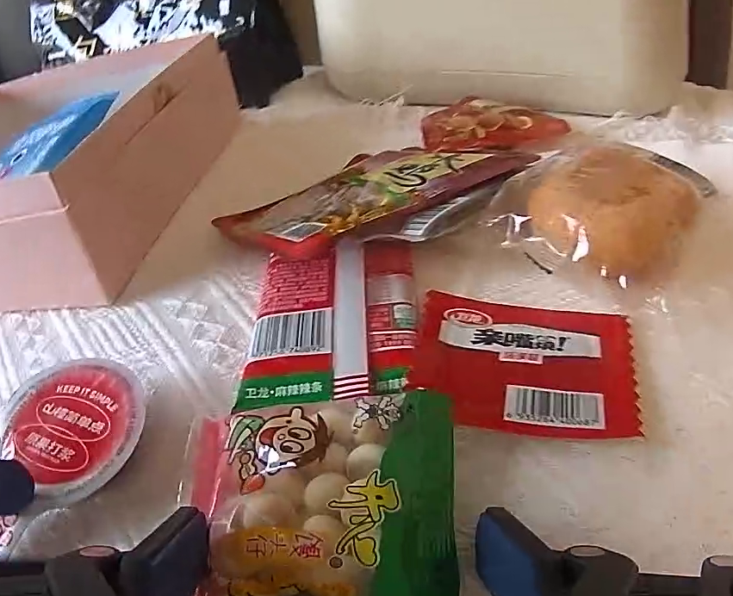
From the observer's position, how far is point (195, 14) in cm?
42.7

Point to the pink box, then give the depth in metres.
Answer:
(22,218), 0.238 metres

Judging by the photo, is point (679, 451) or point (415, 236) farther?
point (415, 236)

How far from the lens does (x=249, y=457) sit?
0.144 metres

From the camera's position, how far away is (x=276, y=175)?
1.117 feet

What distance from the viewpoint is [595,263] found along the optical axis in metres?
0.217

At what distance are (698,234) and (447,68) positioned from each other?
18.9 cm

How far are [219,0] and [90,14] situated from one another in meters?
0.125

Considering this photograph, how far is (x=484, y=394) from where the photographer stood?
190 millimetres

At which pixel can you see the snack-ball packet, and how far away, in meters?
(332, 519), 0.128 meters

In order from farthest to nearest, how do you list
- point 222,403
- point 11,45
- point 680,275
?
1. point 11,45
2. point 680,275
3. point 222,403

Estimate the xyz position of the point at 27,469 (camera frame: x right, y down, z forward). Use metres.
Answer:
(-0.104, 0.050, 0.171)

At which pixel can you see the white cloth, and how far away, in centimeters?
[719,476], 16.0 centimeters

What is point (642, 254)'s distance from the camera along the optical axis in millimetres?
213

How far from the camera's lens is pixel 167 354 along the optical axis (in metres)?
0.233

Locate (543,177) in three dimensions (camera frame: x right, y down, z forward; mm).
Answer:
(70, -48, 244)

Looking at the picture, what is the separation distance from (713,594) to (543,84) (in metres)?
0.336

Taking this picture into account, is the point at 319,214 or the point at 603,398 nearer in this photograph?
the point at 603,398

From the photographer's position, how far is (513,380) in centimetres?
19.3

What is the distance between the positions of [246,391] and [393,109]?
24.3 centimetres
